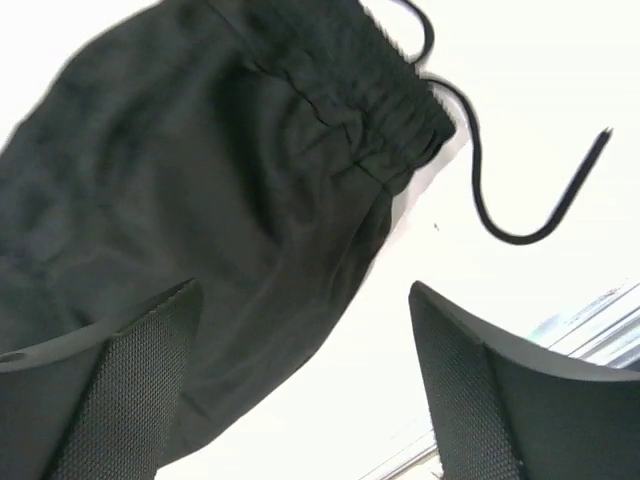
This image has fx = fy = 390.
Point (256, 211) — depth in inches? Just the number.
8.9
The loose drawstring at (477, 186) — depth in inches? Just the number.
8.3
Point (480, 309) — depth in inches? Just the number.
9.3
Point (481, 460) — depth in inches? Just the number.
3.4
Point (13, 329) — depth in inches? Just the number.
11.5
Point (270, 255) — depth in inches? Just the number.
9.1
